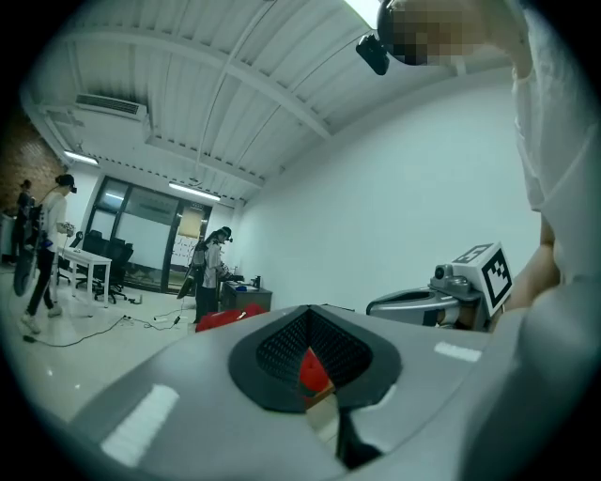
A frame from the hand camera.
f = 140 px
Looking through the camera, the spot at pixel (255, 274) is about 7.4 ft away.
The spot at pixel (183, 330) sits 4.7 ft from the camera.
The distance between the lens and the spot at pixel (346, 245) is 3.8 ft.
The spot at pixel (325, 159) sits 5.2 ft from the camera.
As the crow flies, the spot at pixel (346, 245) to the spot at pixel (255, 274) is 5.5 ft.
In the depth comparison of the spot at pixel (220, 296) and the spot at pixel (218, 131), the closer one is the spot at pixel (218, 131).
